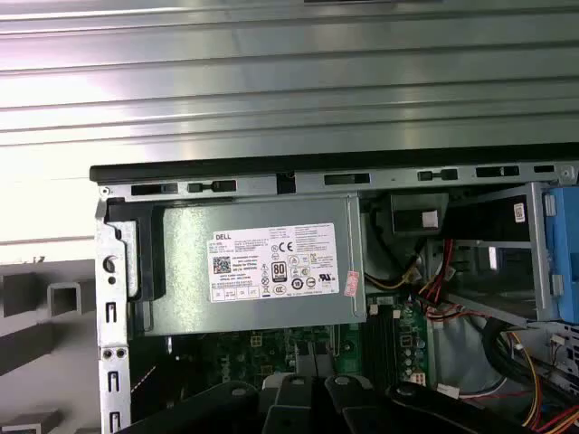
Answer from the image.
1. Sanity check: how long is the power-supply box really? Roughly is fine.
approximately 5 inches
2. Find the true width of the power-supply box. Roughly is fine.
approximately 3 inches
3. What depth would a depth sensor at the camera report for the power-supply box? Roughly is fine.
approximately 8 inches
